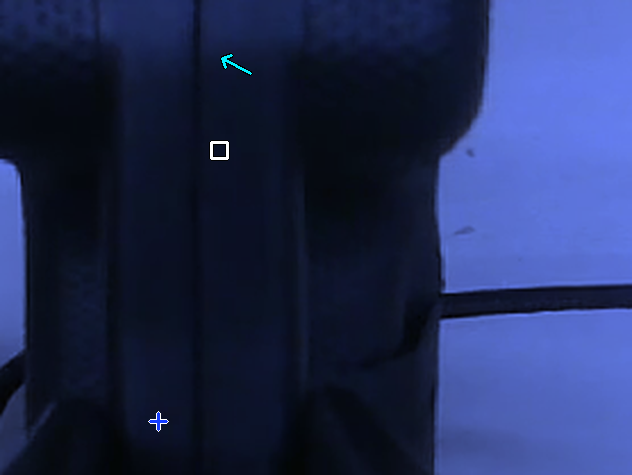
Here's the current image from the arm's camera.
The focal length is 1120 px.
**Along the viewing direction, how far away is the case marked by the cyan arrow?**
roughly 0.10 m

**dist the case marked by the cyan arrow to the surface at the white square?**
roughly 0.01 m

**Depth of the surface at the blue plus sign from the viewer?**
roughly 0.11 m

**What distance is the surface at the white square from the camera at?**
roughly 0.11 m

